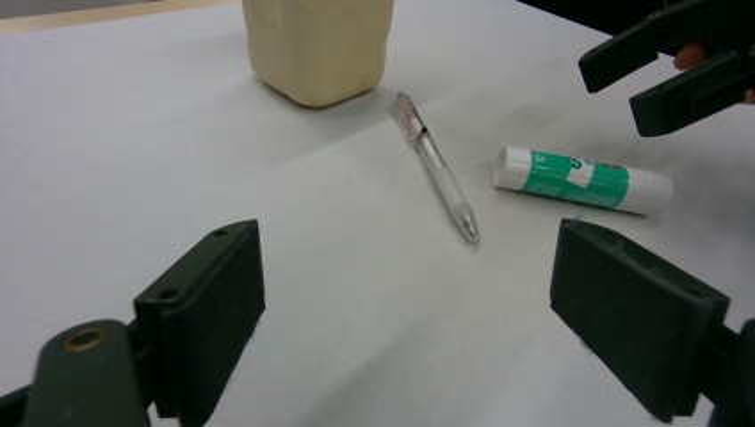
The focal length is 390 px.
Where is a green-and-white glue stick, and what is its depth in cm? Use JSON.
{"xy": [554, 175], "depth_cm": 21.7}
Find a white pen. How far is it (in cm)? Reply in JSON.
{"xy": [412, 127], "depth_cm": 26.1}
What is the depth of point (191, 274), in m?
0.072
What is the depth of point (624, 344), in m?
0.074
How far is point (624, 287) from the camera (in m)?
0.073
